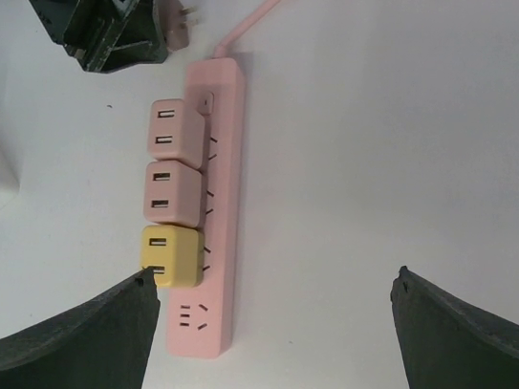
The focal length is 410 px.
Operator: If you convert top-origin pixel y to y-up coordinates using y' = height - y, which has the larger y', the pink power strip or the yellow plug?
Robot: the yellow plug
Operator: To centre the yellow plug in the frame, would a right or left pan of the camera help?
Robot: left
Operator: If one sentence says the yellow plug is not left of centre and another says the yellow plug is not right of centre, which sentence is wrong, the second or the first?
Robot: the first
